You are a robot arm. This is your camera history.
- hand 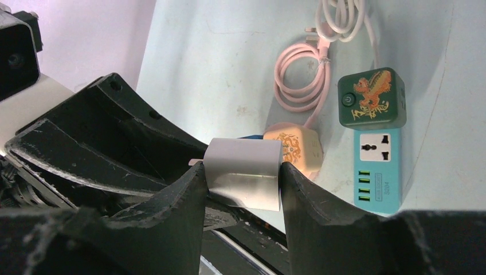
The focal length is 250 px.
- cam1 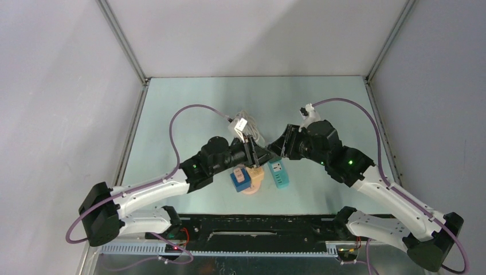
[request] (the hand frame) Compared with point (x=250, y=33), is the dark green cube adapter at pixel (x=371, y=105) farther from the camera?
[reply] no
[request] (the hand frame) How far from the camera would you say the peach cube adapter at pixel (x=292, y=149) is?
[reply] 29.8 cm
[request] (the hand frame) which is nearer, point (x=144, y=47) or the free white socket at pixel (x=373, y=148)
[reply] the free white socket at pixel (x=373, y=148)
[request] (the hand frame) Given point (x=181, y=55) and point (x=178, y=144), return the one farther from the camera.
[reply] point (x=181, y=55)
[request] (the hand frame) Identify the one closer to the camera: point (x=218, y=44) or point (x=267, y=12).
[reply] point (x=267, y=12)
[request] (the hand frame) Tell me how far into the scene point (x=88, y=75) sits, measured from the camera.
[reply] 65.1 cm
